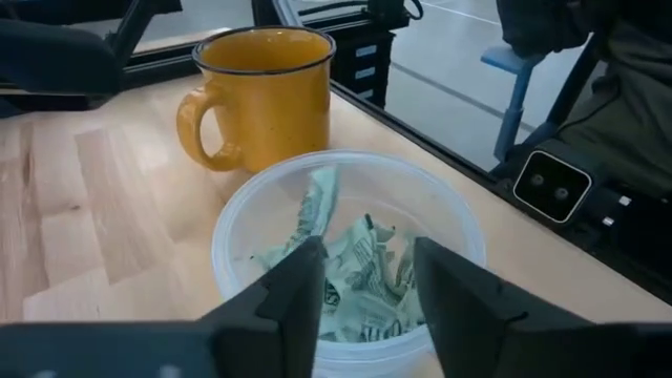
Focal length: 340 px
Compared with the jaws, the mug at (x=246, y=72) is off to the left.
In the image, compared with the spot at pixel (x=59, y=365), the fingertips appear higher.
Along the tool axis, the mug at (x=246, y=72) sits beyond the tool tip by 15 cm.
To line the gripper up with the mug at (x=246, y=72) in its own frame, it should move 7 cm to the left and 5 cm up.
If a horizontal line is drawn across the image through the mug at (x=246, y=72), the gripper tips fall below it.
